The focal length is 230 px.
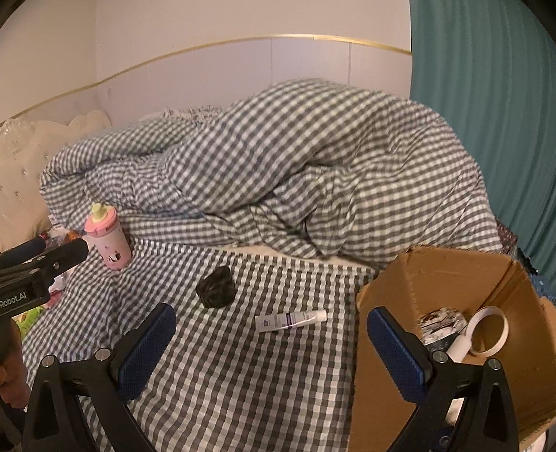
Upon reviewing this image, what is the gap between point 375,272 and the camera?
412 mm

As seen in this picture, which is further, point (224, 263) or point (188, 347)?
point (224, 263)

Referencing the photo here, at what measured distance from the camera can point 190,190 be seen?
1.425 feet

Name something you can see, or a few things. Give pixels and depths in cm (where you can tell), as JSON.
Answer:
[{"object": "cardboard box", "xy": [455, 325], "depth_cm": 25.3}, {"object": "tape roll", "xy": [487, 330]}, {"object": "pink bottle", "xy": [108, 241], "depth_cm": 40.9}, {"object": "white tube", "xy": [290, 319], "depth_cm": 34.5}]

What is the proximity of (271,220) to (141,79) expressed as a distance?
142.1 centimetres

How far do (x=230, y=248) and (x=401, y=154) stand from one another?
420 millimetres

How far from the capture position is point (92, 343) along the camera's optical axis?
0.909 feet

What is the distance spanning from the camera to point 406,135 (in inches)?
15.88

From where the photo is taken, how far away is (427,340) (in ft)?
0.84

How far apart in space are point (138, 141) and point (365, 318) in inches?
25.21

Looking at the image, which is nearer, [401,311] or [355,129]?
[401,311]

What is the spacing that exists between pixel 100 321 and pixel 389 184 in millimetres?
603

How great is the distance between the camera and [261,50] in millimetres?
941

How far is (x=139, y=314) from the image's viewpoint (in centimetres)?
35.1

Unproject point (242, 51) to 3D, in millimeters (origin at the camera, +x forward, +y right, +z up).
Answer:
(952, -178, 927)

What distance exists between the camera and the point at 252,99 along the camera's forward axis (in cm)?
36.9

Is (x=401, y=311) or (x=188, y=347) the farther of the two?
(x=188, y=347)

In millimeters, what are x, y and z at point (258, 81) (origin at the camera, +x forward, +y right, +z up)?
(1046, -100, 770)
